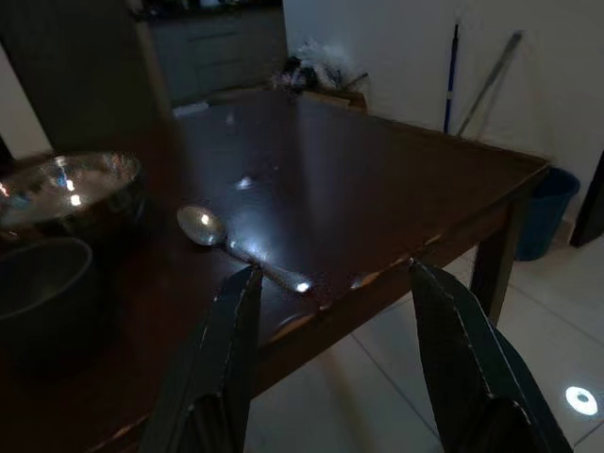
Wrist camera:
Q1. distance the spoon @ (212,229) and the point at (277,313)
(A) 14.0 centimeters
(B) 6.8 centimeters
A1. A

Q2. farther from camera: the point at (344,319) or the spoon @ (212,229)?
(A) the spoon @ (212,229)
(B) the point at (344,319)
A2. A

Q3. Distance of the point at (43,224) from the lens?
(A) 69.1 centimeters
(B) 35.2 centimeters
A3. B

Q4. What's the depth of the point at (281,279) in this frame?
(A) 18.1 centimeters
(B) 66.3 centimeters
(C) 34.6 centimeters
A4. C

